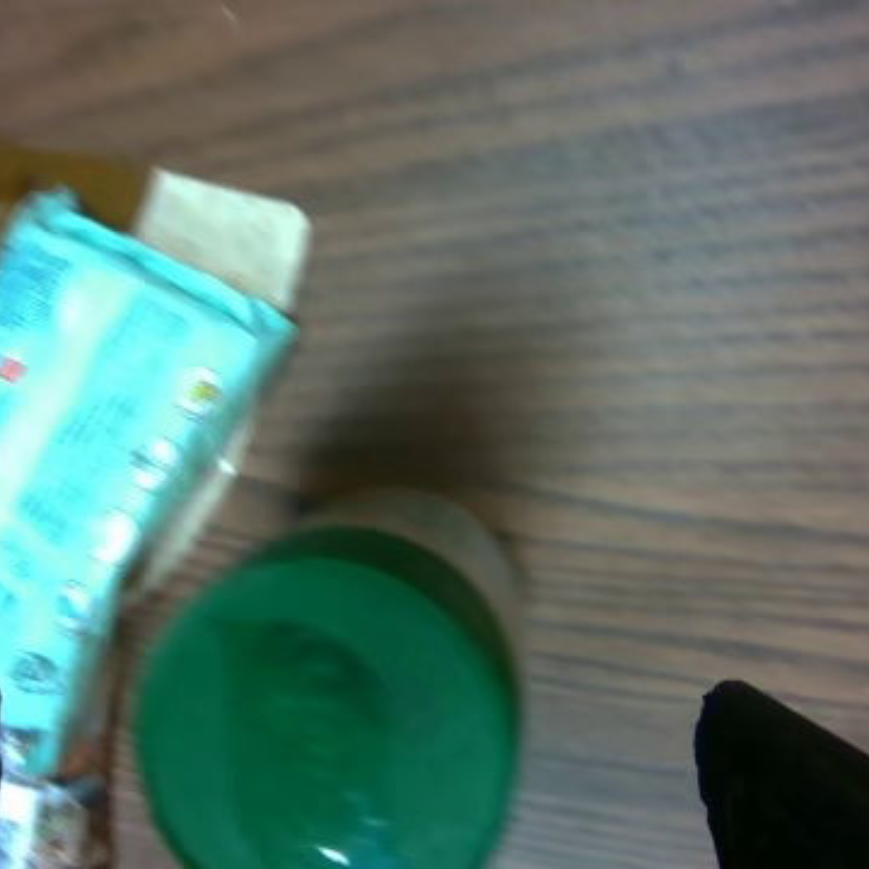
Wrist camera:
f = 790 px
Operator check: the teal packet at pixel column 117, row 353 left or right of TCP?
Left
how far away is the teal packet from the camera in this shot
About 18.4 cm
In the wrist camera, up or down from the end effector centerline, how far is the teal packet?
1.1 cm up
